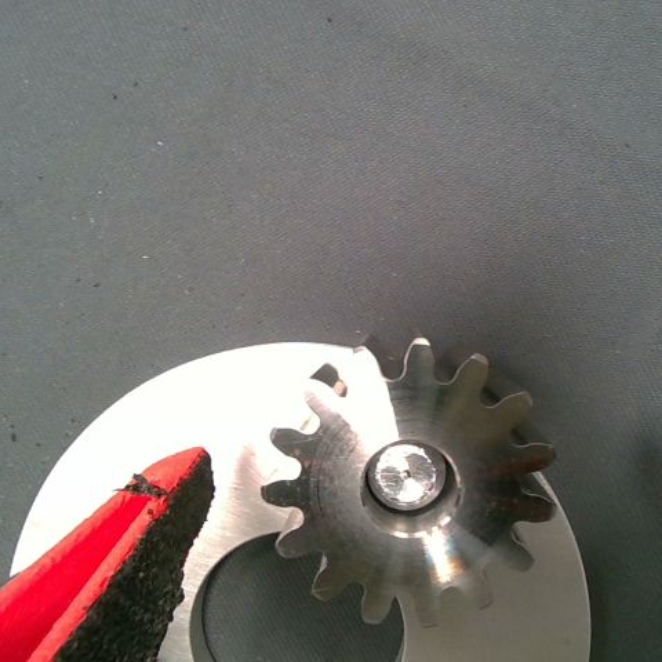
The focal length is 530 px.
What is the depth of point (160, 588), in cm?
7.6
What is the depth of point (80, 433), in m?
0.127
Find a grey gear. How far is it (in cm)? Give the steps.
Location: (411, 483)
Opposite edges: (319, 596), (482, 398)
Span in pixels = sqrt((482 - 319)^2 + (596 - 398)^2) = 256 px
Actual span ≈ 4.4 cm
Distance = focal length * actual span / span in pixels = 530 * 4.4 / 256 = 9.1 cm
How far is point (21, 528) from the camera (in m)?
0.129
